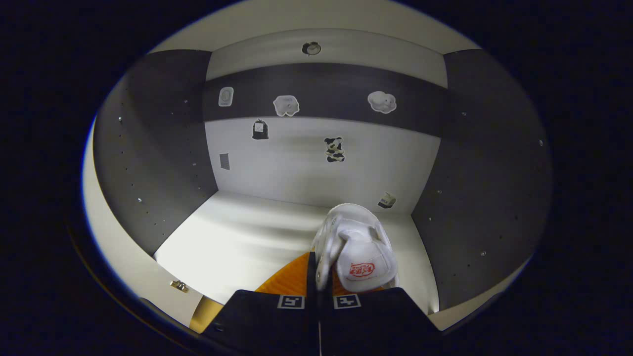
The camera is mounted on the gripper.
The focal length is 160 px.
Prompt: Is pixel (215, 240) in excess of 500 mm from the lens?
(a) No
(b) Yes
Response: a

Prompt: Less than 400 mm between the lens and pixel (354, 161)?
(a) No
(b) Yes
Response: b

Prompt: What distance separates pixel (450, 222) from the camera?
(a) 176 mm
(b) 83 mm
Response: a

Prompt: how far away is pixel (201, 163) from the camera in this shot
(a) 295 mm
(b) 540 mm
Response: a

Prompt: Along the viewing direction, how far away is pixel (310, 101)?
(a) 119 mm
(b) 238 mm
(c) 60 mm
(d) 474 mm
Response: b

